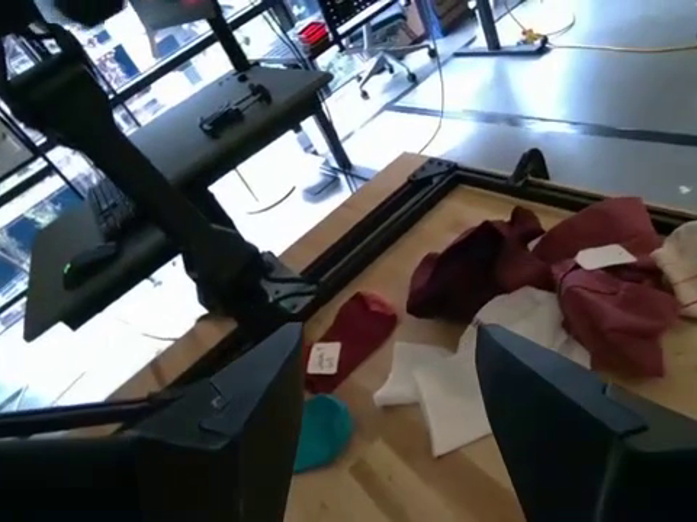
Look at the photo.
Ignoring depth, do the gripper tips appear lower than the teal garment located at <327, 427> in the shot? no
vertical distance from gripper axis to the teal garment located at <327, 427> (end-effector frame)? down 11.2 inches
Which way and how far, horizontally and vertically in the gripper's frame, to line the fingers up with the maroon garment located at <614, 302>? right 8.2 inches, then down 4.6 inches
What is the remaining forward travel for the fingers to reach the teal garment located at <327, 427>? 12.2 inches
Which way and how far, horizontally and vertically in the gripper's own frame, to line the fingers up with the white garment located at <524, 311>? right 5.8 inches, then down 5.7 inches
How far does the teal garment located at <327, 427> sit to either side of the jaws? left 1.7 inches
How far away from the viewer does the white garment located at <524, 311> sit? 17.5 inches
